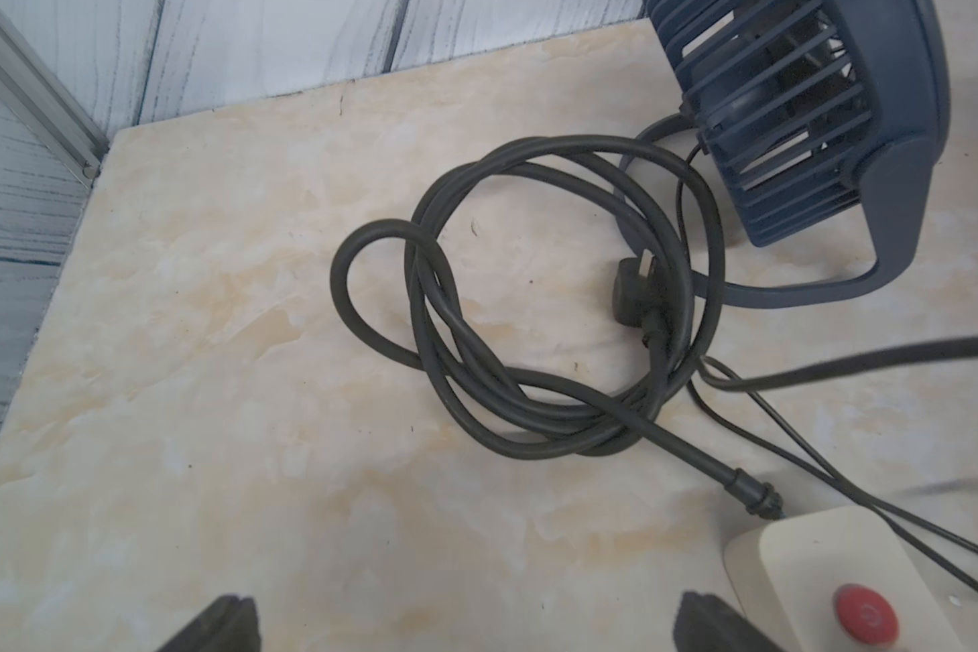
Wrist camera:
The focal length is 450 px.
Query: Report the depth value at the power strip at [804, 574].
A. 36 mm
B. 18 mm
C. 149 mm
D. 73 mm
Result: C
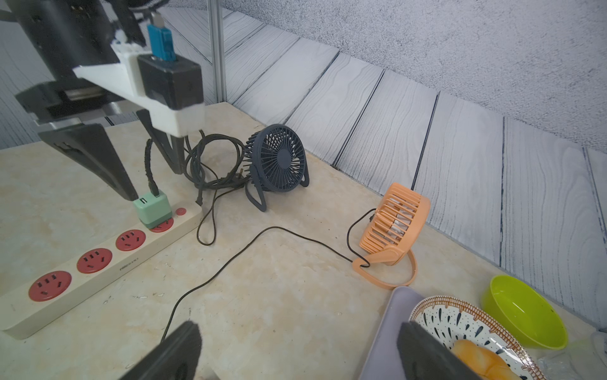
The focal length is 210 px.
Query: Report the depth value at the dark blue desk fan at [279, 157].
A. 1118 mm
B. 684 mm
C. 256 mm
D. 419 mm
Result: D
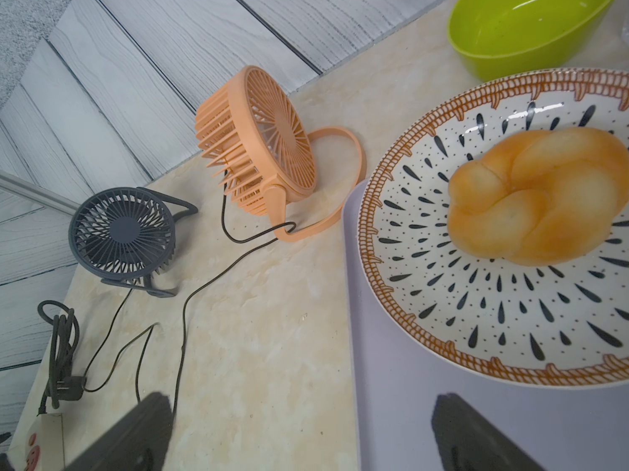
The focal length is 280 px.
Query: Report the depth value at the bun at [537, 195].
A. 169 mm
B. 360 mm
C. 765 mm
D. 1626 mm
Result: A
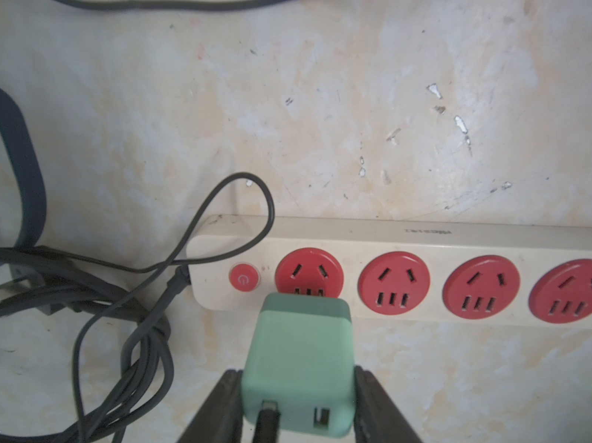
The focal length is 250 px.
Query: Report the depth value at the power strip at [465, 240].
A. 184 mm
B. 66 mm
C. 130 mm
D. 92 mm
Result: C
